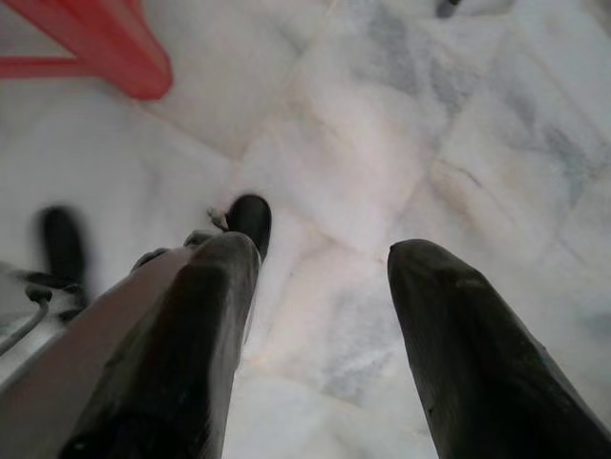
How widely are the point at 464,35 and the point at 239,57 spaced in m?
0.37

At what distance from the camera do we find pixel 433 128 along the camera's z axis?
2.124ft

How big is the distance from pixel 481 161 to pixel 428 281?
2.178ft

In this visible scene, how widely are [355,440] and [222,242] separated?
0.74 metres

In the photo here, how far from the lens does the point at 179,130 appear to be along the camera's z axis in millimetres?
595

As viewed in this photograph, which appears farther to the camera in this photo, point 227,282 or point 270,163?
point 270,163

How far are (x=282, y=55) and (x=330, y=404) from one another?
1.956ft

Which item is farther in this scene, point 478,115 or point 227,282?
point 478,115

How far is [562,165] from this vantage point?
2.236 feet

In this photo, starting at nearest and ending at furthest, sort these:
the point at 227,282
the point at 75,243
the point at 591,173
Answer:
the point at 227,282 < the point at 75,243 < the point at 591,173

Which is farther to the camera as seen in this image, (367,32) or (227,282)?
(367,32)

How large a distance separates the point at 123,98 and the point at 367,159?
0.39m

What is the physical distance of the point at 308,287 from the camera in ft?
2.13

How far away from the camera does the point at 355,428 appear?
2.282 ft

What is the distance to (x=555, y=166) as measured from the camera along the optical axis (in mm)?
680

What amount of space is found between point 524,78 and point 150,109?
0.62 metres

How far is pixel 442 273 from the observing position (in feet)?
0.25

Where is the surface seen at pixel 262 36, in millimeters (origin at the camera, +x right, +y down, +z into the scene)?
(-64, -288, 596)

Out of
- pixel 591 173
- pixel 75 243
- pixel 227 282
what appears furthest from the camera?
pixel 591 173

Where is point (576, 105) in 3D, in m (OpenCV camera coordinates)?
(0.479, -0.204, 0.670)

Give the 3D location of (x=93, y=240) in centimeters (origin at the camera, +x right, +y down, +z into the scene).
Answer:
(-32.8, 2.8, 59.8)

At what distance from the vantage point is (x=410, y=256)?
0.09m

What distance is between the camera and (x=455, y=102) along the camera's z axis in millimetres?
646
